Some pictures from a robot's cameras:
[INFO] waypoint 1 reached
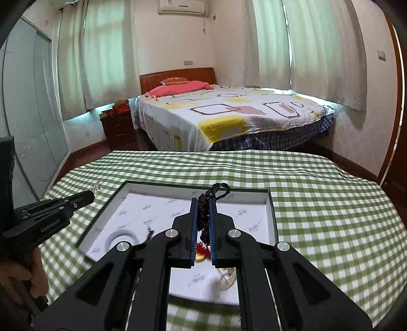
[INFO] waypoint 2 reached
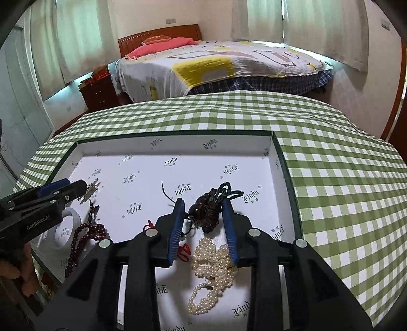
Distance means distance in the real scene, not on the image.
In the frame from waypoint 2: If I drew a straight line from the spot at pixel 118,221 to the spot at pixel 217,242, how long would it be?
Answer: Just about 0.4 ft.
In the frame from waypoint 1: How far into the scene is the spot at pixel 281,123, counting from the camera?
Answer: It's 2.5 ft away.
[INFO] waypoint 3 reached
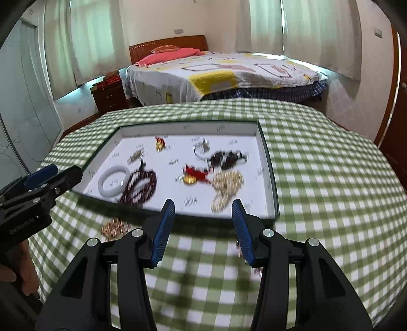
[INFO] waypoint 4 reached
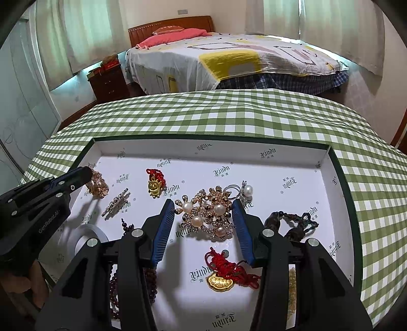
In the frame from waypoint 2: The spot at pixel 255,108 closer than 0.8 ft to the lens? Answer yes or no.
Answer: no
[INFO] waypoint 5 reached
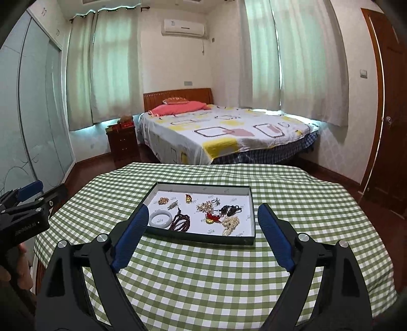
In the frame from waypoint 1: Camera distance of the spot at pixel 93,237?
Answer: 0.8 ft from the camera.
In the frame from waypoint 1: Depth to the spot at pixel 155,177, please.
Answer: About 1.4 ft.
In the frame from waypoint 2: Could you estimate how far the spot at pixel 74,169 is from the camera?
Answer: Depth: 0.7 ft.
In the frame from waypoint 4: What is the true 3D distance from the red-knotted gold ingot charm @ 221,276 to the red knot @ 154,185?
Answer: Straight line: 0.4 ft.
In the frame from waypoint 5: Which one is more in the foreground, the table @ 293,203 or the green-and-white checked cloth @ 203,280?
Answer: The green-and-white checked cloth sits closer.
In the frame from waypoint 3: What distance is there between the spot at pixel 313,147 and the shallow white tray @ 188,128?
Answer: It's about 0.9 ft.
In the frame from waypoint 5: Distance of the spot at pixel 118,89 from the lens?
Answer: Maybe 6.8 ft.
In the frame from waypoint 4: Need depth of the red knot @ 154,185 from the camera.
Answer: Close to 0.5 ft.
